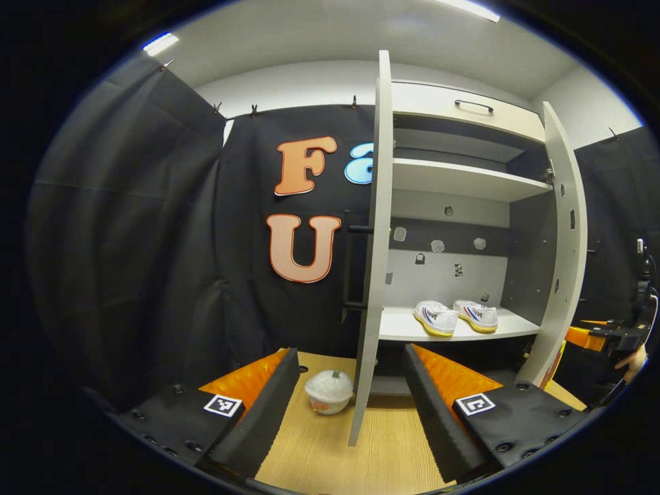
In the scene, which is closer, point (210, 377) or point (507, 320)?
point (507, 320)

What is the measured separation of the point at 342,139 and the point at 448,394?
1.049 meters

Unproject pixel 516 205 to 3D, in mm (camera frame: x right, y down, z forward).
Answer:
(701, -190, 596)

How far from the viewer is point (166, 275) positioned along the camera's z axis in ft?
2.292

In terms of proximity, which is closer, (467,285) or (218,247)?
(467,285)

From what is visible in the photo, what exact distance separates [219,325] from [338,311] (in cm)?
56.0

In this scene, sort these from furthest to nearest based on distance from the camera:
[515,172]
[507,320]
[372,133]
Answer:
[372,133] > [515,172] > [507,320]

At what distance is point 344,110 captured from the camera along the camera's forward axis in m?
0.896

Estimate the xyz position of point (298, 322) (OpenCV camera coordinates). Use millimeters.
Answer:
(-151, 386, 938)

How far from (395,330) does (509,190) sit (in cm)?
61.7

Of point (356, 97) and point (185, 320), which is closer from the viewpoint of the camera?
point (185, 320)

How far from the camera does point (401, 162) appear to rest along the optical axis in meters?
0.508

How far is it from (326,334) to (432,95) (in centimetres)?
111.3

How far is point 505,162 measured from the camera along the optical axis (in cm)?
61.4

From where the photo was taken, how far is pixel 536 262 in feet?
1.518

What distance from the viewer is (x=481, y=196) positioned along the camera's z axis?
2.140ft

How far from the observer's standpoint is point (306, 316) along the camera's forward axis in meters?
0.930

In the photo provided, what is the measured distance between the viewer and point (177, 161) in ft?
2.376

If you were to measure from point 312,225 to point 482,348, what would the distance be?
0.906 metres

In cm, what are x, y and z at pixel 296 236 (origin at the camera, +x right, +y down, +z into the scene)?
(-14.2, -5.1, 92.3)

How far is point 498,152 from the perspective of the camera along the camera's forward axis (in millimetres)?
557

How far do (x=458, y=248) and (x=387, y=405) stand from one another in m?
0.675

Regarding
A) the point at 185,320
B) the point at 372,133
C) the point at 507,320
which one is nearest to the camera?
the point at 507,320
